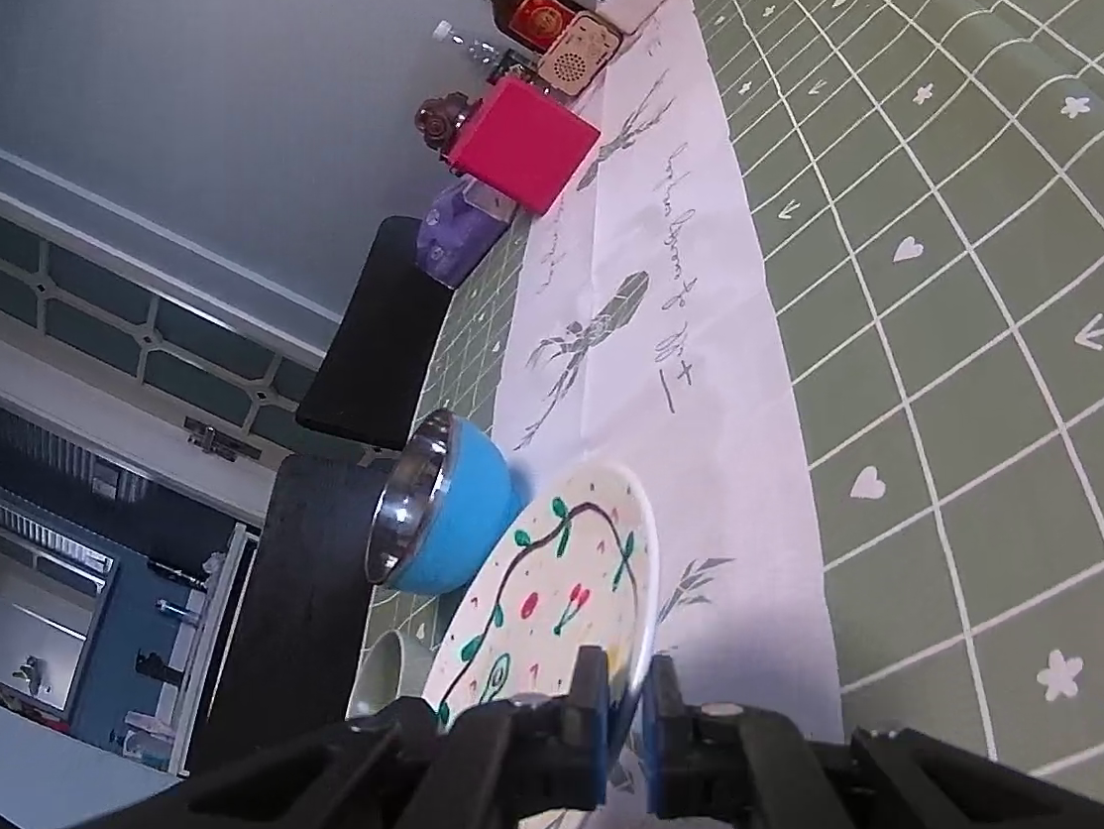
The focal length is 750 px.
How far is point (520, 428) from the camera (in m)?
0.55
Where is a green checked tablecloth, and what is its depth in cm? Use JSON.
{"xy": [1084, 474], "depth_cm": 18.3}
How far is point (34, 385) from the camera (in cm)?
159.2
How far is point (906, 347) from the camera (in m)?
0.26
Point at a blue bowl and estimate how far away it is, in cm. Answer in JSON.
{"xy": [446, 529], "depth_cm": 43.0}
